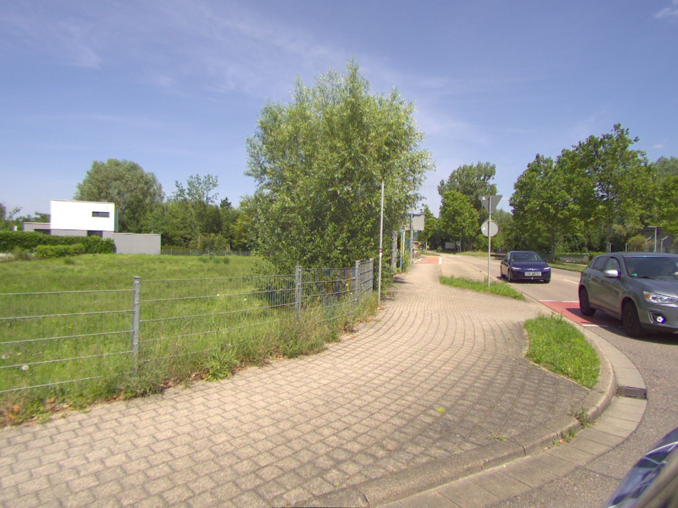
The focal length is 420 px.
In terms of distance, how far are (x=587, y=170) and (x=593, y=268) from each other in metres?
35.3

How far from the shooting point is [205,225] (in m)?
76.3

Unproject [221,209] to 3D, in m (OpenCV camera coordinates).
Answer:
(-22.15, -8.08, 78.16)

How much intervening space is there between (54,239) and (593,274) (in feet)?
186

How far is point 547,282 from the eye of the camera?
19.6 metres

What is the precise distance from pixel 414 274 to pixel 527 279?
555cm

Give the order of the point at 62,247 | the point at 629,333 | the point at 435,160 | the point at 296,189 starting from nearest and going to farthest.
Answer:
the point at 629,333, the point at 296,189, the point at 435,160, the point at 62,247

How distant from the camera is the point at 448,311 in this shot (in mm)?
9674

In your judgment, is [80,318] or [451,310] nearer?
[451,310]

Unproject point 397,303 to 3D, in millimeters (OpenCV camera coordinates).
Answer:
(1458, 1190, 10681)

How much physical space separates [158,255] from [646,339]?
51337 mm

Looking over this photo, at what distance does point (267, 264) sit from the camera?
10910 millimetres

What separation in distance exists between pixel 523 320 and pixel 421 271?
14.2 m

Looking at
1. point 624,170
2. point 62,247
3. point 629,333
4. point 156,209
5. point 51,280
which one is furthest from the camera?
point 156,209

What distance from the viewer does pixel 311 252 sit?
37.5 feet

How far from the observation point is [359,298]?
27.1 feet

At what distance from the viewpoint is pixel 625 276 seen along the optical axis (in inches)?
357

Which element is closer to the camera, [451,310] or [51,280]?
[451,310]

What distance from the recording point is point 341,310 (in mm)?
7460

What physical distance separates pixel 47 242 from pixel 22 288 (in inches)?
1531

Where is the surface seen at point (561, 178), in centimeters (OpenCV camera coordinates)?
(2476, -809, 4832)

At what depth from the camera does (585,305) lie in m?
11.3
